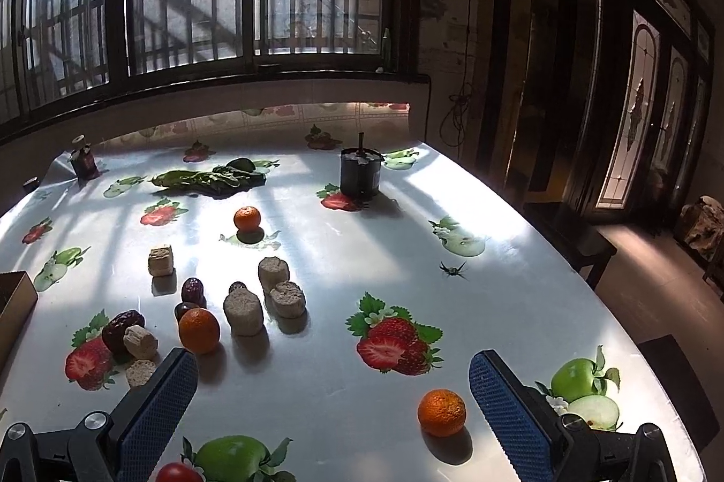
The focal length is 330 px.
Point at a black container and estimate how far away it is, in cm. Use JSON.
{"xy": [360, 165], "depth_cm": 43.2}
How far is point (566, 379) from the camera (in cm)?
20.1
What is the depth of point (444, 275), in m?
0.321
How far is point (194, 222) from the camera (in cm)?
40.1
